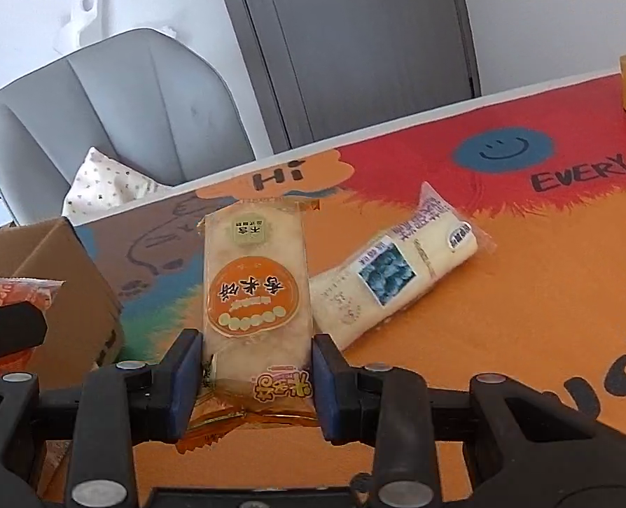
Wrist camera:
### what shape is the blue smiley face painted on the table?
a rounded oval

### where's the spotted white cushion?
it's on the grey chair behind the table.

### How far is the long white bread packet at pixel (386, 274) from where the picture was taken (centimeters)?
28.7 cm

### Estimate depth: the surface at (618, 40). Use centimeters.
94.1 cm

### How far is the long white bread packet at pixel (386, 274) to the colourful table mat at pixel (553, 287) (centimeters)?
10.1 cm

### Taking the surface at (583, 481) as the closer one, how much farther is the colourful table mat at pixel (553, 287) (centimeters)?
22.5 cm

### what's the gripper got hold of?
it's holding a clear snack packet with a round orange label.

